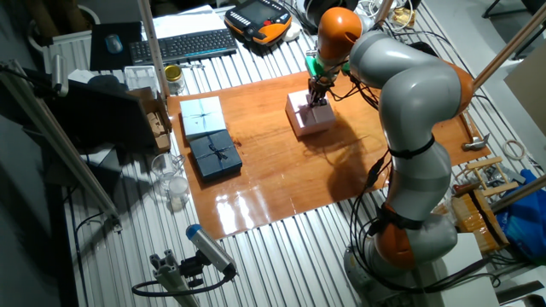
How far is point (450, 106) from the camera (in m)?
0.834
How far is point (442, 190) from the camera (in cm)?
91.8
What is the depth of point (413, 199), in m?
0.923
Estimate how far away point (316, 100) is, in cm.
143.2
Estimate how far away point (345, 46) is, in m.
1.134
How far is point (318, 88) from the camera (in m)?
1.353
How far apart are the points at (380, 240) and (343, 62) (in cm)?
56.3
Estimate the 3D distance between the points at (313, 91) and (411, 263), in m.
0.711
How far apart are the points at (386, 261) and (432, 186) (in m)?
0.228
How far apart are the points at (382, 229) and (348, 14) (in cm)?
60.8
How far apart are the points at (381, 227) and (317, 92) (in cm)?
59.0
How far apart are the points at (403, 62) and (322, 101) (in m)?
0.472
